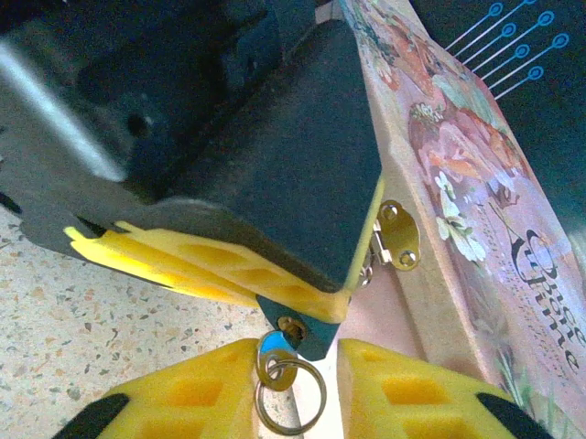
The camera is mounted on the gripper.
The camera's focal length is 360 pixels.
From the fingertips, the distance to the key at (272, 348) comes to 0.8 centimeters.
